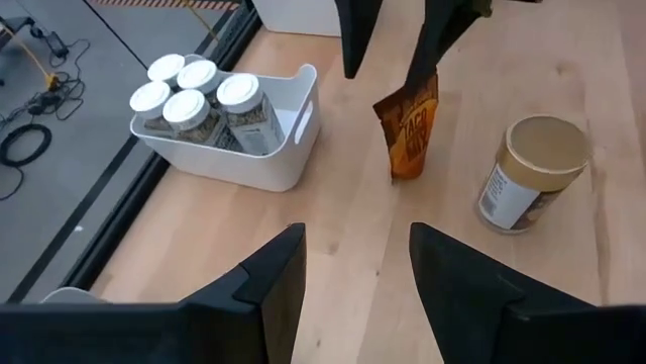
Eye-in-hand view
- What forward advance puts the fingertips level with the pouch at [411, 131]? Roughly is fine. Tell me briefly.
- Around 21 centimeters to go.
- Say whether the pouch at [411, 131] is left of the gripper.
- No
